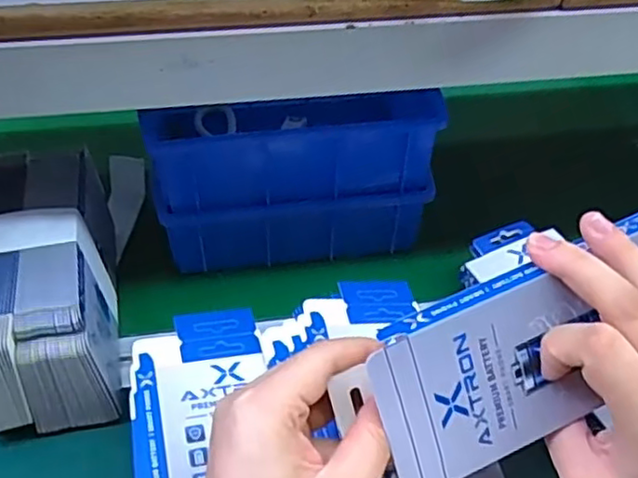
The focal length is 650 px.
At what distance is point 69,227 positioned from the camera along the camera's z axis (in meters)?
0.393

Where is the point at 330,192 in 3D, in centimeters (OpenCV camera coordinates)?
(0.8, -3.2, 45.6)

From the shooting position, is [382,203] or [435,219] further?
[435,219]

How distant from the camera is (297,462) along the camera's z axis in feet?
0.828

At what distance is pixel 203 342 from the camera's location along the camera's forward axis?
389 mm

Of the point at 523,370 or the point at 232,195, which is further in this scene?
the point at 232,195

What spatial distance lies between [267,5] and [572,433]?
24.6cm

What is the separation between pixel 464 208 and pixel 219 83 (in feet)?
2.251

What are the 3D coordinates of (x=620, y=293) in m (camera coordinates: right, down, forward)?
(0.123, 0.022, 0.267)

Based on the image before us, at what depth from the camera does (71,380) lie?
361 millimetres

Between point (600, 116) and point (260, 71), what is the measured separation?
65.6 centimetres

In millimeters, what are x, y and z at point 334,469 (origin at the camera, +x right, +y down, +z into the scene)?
(6, 89, 254)

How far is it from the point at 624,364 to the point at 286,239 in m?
0.266

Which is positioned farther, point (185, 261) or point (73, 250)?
point (185, 261)

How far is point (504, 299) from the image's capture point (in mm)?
280

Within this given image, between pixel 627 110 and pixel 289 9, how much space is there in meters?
0.664

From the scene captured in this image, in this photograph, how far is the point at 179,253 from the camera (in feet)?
1.552

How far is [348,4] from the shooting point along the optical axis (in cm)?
31.1

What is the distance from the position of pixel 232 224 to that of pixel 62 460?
183mm

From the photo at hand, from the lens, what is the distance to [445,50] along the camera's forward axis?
346 millimetres

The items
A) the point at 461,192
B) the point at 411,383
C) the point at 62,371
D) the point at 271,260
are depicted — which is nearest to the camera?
the point at 411,383

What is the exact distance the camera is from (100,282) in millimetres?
428

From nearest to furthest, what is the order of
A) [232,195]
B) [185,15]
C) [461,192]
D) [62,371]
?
[185,15]
[62,371]
[232,195]
[461,192]
